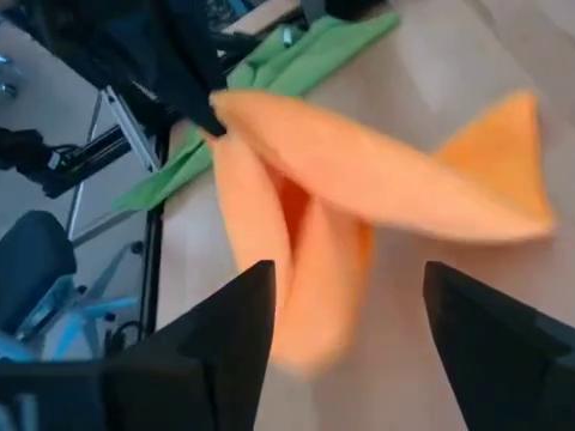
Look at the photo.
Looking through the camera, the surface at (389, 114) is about 42.3 cm away.
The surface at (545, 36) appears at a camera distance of 36.1 cm.
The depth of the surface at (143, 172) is 63.3 cm.
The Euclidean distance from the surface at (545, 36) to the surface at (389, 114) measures 16.9 cm.
